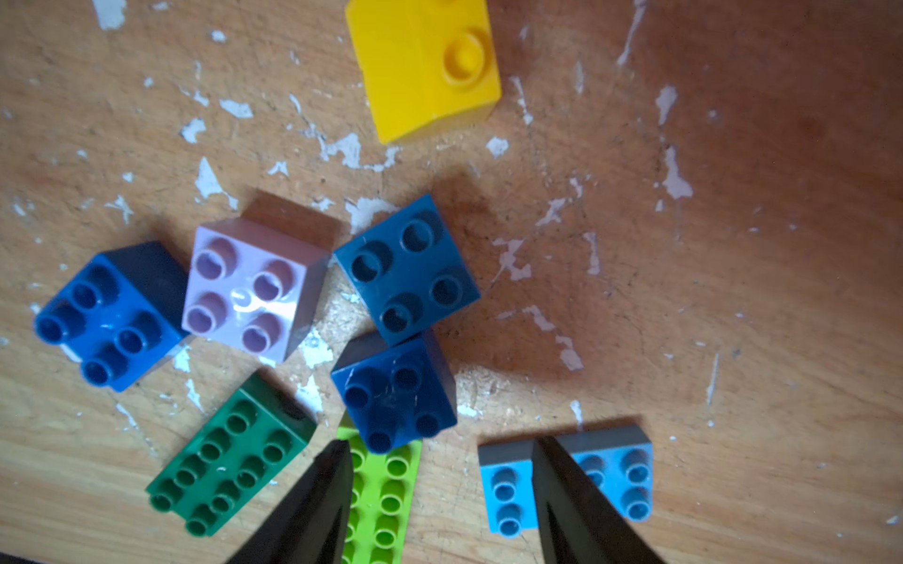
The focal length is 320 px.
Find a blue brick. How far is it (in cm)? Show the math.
Location: (393, 390)
Edges: (381, 351), (418, 439)
Size in pixels = sqrt((418 - 381)^2 + (439 - 351)^2) = 95 px
Physical size: about 2.9 cm
Distance from the camera = focal length * physical size / size in pixels = 320 * 2.9 / 95 = 9.8 cm
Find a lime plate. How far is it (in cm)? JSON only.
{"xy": [386, 488], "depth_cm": 12.1}
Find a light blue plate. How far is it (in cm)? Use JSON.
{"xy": [503, 492], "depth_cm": 12.0}
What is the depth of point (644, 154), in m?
0.100
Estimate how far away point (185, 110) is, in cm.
9.8
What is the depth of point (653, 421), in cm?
12.4
